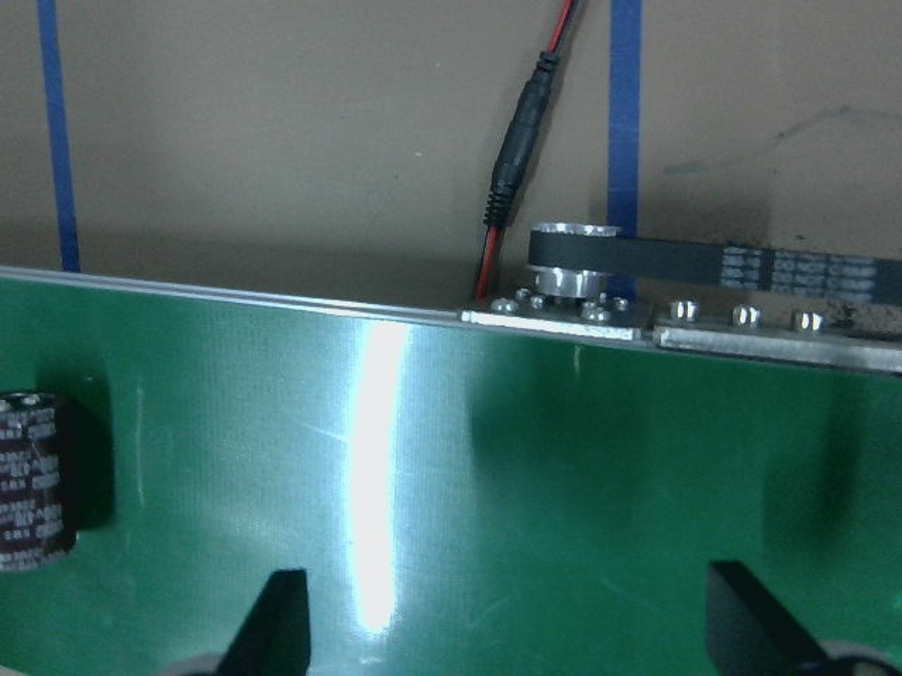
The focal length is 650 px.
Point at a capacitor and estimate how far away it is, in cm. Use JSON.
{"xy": [30, 480], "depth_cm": 20.5}
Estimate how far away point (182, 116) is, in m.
0.270
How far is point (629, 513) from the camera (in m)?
0.171
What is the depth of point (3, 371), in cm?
23.0
